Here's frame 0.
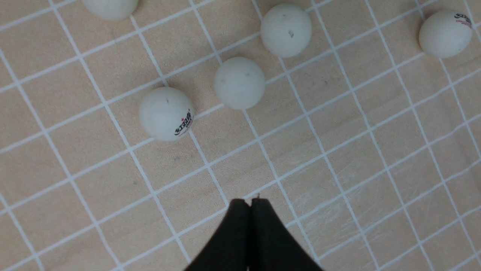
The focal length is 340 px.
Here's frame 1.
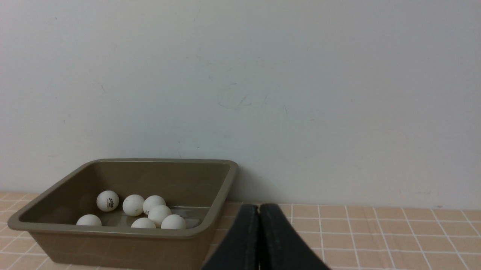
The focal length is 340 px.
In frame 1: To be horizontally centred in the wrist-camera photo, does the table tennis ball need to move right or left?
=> Right.
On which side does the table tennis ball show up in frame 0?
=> Left.
